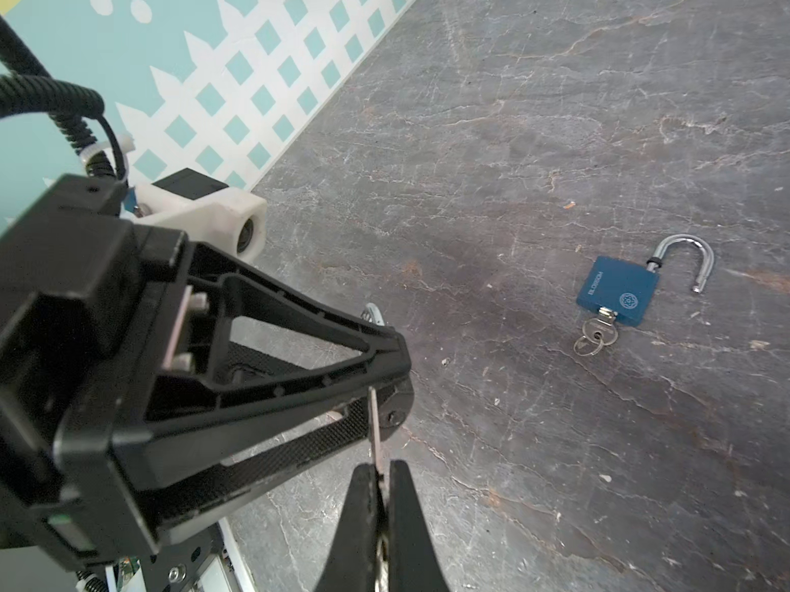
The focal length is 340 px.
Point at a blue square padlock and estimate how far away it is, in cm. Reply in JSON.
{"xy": [621, 283], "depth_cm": 22.8}
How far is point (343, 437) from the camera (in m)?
0.129
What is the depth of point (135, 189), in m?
0.154
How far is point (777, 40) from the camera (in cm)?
26.7
